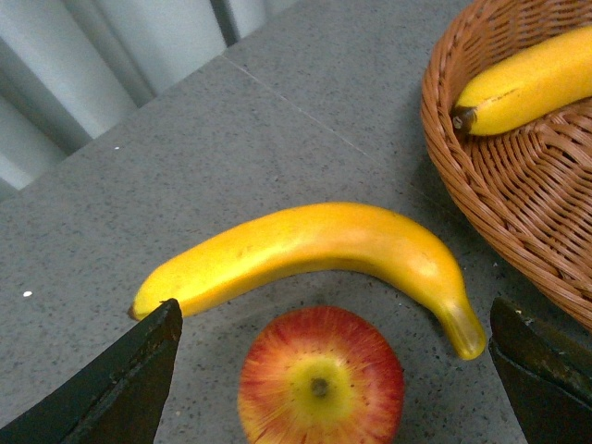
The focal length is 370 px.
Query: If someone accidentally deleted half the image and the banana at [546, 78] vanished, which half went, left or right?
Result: Right.
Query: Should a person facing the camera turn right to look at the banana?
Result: No.
